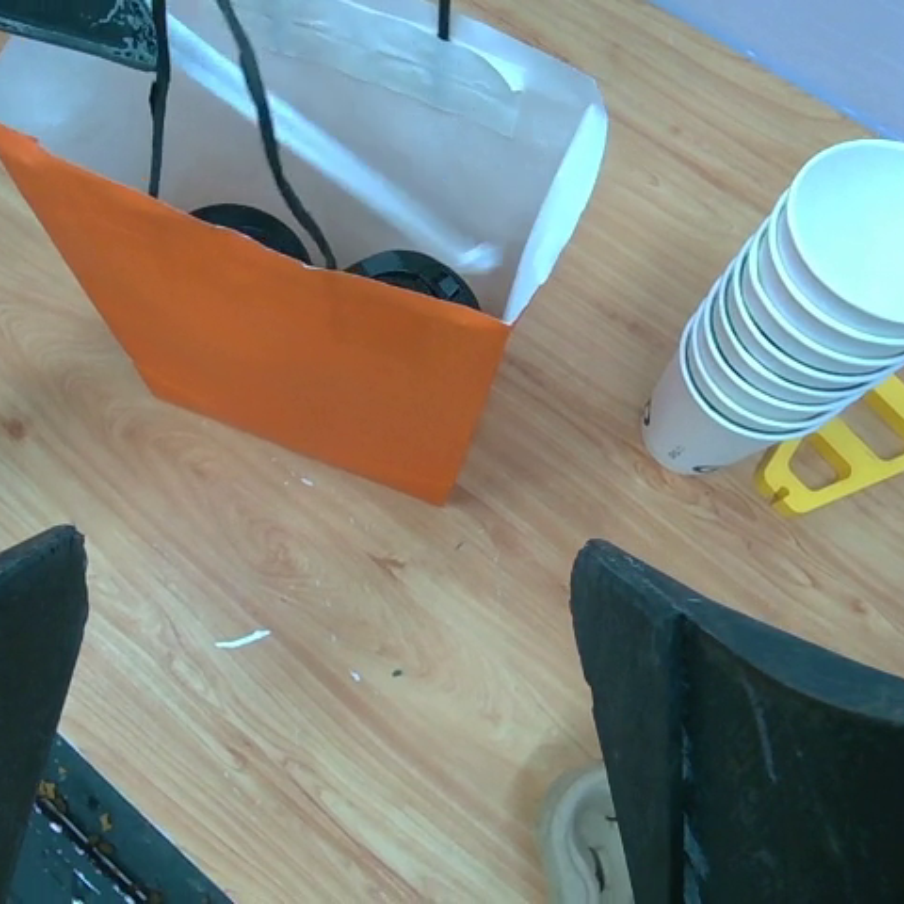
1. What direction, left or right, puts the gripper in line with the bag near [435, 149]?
Right.
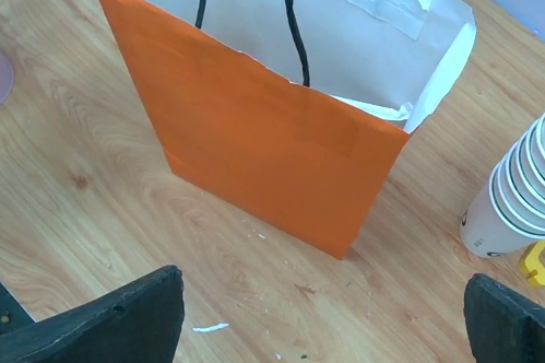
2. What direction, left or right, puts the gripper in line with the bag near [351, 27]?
Right.
